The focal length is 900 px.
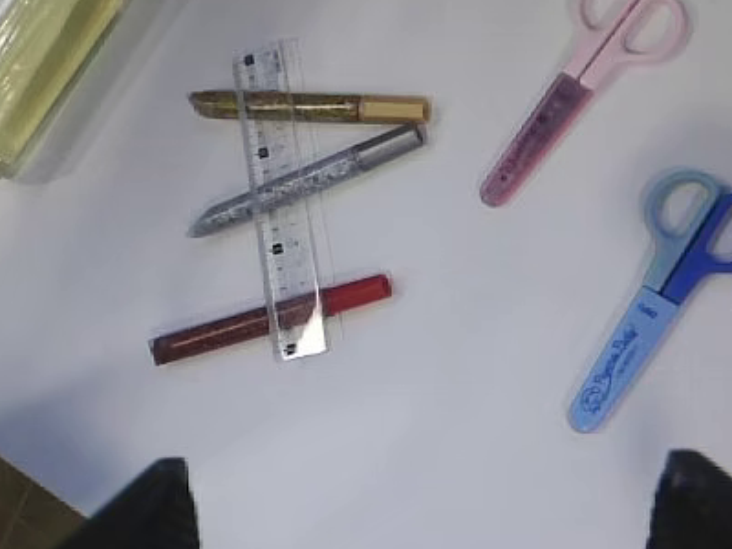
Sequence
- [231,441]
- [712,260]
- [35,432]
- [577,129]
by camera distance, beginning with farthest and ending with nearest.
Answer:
[35,432] → [231,441] → [577,129] → [712,260]

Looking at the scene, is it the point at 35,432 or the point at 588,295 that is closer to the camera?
the point at 588,295

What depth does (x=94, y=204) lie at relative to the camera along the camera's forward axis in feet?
1.671

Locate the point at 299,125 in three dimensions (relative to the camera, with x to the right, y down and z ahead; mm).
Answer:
(-34, -76, 463)

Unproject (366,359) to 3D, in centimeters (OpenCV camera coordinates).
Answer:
(0.0, 4.1, 43.1)

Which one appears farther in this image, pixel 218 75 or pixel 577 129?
pixel 218 75

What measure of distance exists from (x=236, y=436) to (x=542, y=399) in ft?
0.510

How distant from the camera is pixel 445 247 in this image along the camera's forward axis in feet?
1.394

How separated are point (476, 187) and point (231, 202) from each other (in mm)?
129

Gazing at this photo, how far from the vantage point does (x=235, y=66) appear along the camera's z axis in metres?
0.478

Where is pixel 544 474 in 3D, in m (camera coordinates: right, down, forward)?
(0.079, 0.088, 0.390)

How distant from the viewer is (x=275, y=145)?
1.517 ft

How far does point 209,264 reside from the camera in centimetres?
47.4

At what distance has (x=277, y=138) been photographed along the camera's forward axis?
0.463 m

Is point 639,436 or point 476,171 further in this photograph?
point 476,171

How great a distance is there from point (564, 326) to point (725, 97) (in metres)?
0.122

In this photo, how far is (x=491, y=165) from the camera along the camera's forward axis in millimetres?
422

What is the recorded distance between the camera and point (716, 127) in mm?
385

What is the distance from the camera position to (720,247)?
0.376 metres

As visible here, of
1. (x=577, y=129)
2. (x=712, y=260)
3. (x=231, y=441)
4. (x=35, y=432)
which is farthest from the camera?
(x=35, y=432)

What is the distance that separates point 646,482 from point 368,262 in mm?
164

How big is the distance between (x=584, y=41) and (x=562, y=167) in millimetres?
60

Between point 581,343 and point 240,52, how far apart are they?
23.8 centimetres
